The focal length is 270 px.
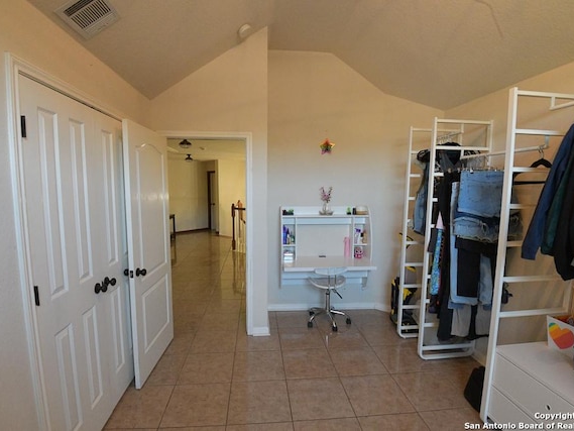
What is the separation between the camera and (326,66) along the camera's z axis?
10.7 ft

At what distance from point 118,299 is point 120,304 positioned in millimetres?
56

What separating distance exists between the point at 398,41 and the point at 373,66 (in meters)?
0.57

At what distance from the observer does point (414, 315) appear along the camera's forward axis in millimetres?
3261

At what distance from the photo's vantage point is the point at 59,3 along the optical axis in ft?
4.09

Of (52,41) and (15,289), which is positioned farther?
(52,41)

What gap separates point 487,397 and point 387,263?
5.80 feet

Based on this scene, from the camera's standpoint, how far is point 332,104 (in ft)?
10.9

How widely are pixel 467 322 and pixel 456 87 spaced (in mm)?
2136

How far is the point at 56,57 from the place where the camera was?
1370mm

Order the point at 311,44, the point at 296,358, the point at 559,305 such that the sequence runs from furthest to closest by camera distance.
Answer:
the point at 311,44 → the point at 296,358 → the point at 559,305

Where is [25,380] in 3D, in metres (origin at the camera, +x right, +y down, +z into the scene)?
(-1.17, 0.74, 1.17)

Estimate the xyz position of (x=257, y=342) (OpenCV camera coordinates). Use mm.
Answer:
(-308, 1320, 2796)

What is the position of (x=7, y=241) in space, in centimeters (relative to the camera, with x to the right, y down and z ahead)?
(-117, 11, 109)

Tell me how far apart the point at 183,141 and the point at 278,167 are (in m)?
2.24

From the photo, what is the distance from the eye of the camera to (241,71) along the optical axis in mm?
2652

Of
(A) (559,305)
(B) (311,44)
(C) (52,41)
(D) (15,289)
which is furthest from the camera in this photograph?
(B) (311,44)

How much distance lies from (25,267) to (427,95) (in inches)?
141

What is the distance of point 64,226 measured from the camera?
1397 millimetres

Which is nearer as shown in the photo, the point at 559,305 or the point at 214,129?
the point at 559,305

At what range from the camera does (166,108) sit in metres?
2.60

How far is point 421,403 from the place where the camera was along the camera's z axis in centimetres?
205

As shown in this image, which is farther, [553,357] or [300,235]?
[300,235]
